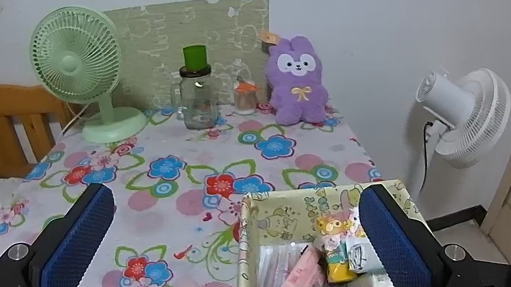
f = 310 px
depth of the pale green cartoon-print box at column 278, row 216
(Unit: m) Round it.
0.34 m
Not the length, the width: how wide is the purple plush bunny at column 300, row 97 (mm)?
119 mm
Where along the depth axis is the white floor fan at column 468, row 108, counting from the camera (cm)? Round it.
63 cm
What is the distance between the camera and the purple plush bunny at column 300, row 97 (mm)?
673 mm
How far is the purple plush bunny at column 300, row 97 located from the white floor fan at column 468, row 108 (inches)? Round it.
18 in
